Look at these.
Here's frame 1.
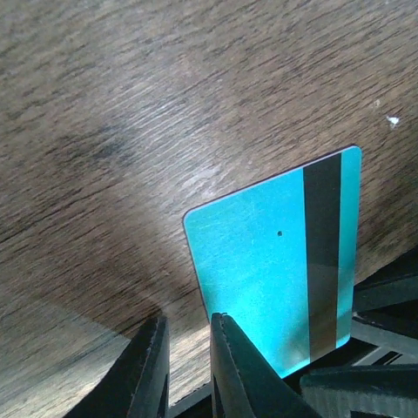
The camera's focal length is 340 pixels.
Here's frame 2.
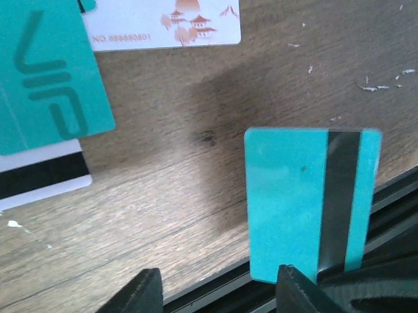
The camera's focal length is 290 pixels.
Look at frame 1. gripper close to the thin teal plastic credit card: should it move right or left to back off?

left

